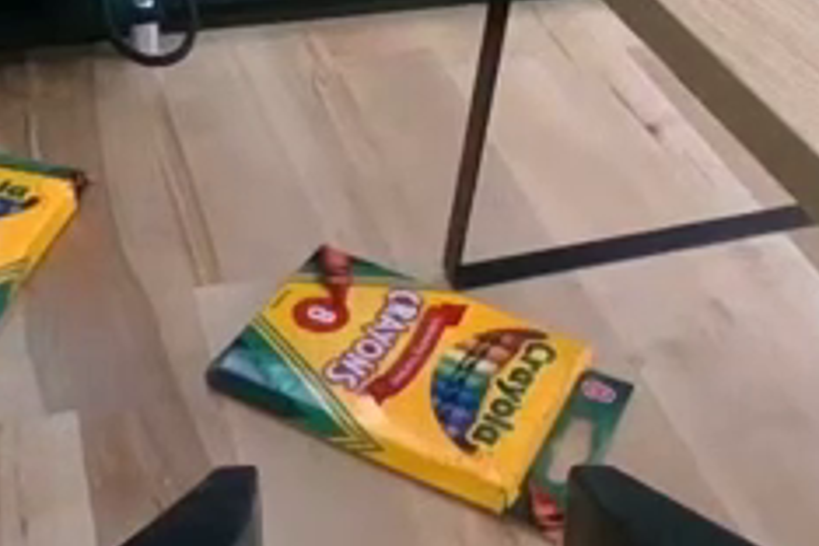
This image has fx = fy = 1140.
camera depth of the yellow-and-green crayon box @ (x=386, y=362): 35.1 cm.
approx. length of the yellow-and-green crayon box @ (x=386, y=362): 11.4 cm.
